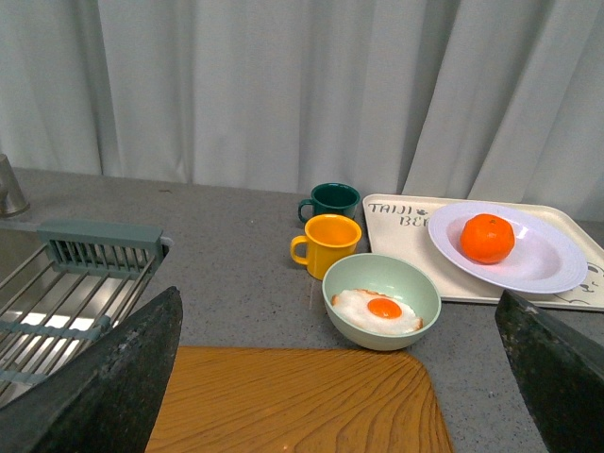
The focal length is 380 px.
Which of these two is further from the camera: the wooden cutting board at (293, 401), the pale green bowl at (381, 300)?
The pale green bowl sits farther back.
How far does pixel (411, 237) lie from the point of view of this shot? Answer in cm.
Looks like 63.1 cm.
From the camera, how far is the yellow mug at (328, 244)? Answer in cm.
Depth: 48.9 cm.
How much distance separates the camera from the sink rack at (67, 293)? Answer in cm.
Around 54.0 cm.
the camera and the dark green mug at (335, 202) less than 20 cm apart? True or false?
false
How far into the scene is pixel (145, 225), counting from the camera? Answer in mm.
About 627 mm from the camera.
